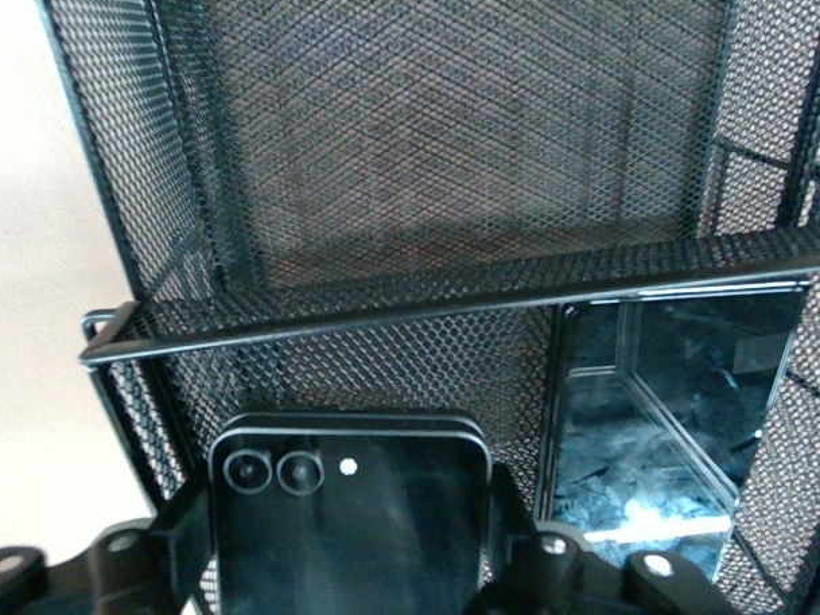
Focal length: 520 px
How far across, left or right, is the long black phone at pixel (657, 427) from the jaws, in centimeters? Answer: right 9.4 centimeters
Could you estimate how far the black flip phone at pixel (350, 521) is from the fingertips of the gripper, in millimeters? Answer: 23 millimeters
